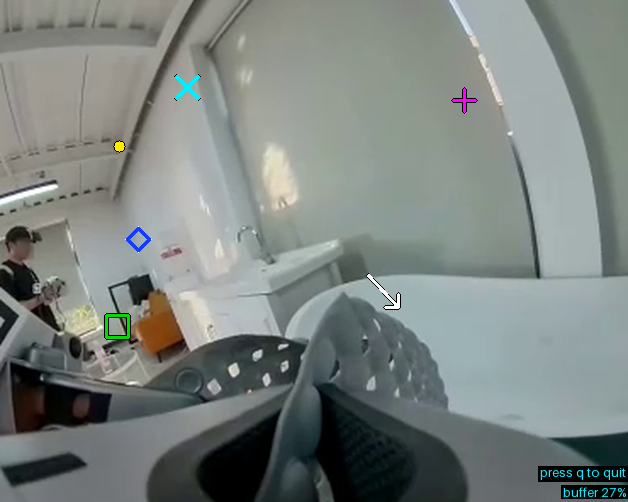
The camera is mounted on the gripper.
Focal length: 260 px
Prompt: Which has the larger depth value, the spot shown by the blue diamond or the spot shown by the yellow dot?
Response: spot shown by the blue diamond

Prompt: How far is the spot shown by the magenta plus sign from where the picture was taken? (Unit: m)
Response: 0.85

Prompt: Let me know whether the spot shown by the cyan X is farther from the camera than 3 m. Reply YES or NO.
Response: NO

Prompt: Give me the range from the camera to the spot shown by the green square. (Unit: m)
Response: 3.93

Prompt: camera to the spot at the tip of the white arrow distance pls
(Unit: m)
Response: 0.93

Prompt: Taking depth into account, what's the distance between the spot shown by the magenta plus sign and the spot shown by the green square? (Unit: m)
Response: 5.54

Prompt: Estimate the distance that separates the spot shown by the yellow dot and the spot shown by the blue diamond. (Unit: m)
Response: 1.54

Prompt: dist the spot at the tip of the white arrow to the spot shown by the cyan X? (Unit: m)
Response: 2.11

